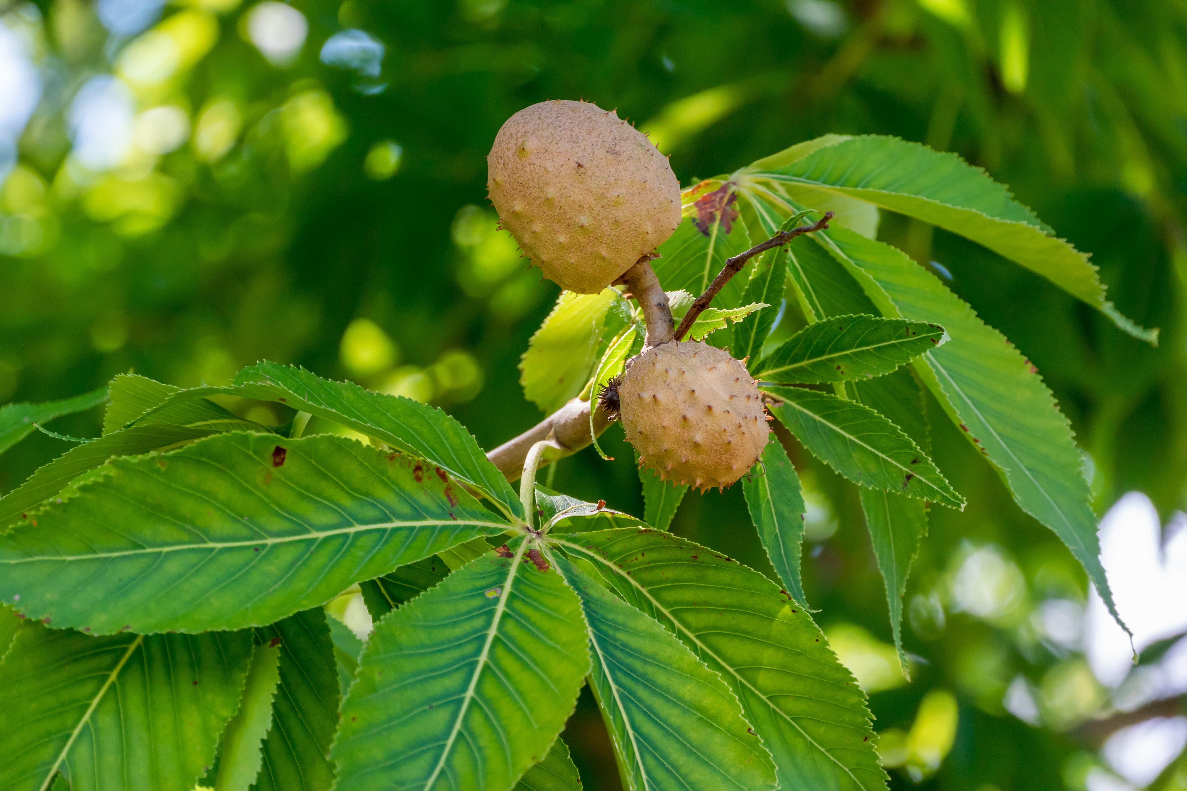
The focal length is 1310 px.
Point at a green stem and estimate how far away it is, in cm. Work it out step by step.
Pixel: (531, 480)
Endpoints: (528, 528), (537, 443)
Apparent span = √((537 - 528)² + (528 - 443)²) = 85 px
Physical span ≈ 1.8 cm
Distance = focal length × physical span / apparent span = 1310 × 1.8 / 85 = 27.7 cm
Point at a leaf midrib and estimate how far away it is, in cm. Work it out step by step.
Pixel: (871, 450)
Endpoints: (786, 400), (962, 506)
Apparent span = √((962 - 786)² + (506 - 400)²) = 205 px
Physical span ≈ 4.3 cm
Distance = focal length × physical span / apparent span = 1310 × 4.3 / 205 = 27.5 cm
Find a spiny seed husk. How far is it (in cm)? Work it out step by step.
Pixel: (582, 192)
Endpoints: (503, 123), (648, 252)
Apparent span = √((648 - 503)² + (252 - 123)²) = 194 px
Physical span ≈ 4.1 cm
Distance = focal length × physical span / apparent span = 1310 × 4.1 / 194 = 27.7 cm
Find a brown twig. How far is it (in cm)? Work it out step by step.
Pixel: (577, 409)
Endpoints: (515, 478), (663, 288)
Apparent span = √((663 - 515)² + (478 - 288)²) = 241 px
Physical span ≈ 5.4 cm
Distance = focal length × physical span / apparent span = 1310 × 5.4 / 241 = 29.4 cm
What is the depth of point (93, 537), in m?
0.235
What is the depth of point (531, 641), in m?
0.237
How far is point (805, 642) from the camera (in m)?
0.269
